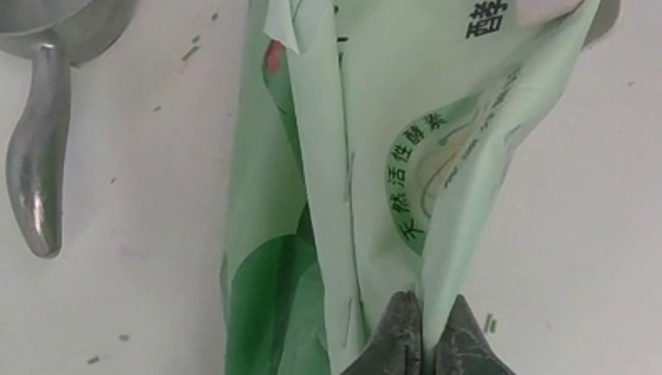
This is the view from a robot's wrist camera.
Distance of point (143,352) from the lens in millimeters?
Answer:
308
Distance of point (205,221) from the lens in millimeters?
Answer:
321
Distance of point (610,27) from the lens in millimeters?
Answer:
306
Distance of point (156,362) from the lens in millimeters?
Answer:
305
Distance of point (563,328) from the lens in millimeters?
Answer:
269
Distance of point (2,253) from the lens in millimeters?
Answer:
340
Straight-line distance, point (2,253) to point (563,328) in millimeters?
Answer:
245
